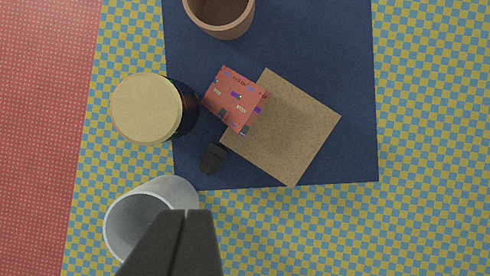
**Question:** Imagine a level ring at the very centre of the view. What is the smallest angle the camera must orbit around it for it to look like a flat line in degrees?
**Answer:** 85 degrees

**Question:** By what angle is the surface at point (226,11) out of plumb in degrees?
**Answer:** 90 degrees

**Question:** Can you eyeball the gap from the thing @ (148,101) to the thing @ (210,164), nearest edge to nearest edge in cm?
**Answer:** 3 centimetres

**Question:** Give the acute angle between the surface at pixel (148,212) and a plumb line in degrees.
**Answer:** 90 degrees

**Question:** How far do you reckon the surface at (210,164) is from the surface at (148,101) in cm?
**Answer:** 13 centimetres

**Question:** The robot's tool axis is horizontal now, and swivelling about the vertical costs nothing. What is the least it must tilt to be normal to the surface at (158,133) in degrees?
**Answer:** 90 degrees

